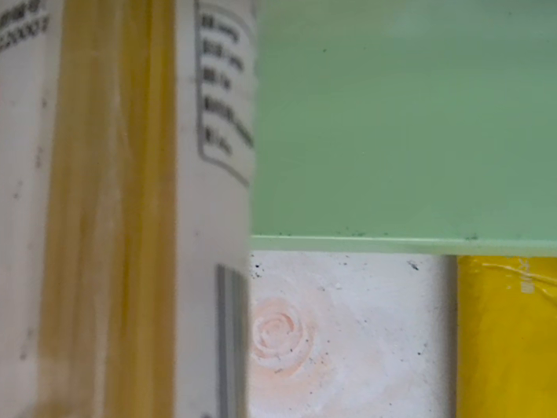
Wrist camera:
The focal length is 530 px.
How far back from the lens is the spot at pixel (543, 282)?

30.8cm.

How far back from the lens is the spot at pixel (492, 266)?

30.9cm.

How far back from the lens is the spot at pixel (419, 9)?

22.3cm.

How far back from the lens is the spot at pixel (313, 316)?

30.1cm.

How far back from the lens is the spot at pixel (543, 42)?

22.9cm.

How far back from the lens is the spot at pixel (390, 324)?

31.1cm.

